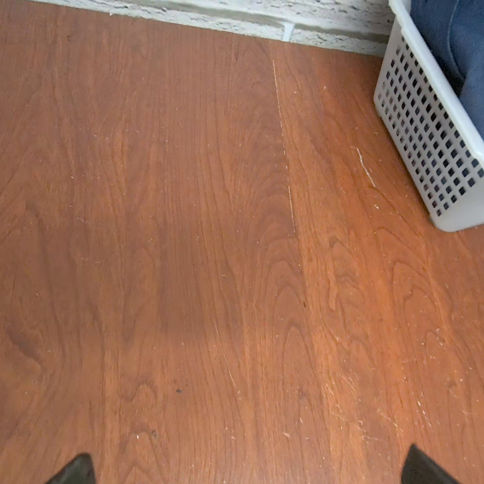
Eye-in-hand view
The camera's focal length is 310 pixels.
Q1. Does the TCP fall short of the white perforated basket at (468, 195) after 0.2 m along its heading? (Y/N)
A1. Y

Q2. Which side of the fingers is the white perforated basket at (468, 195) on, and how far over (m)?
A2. 0.213 m to the right

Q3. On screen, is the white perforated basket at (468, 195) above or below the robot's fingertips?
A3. above

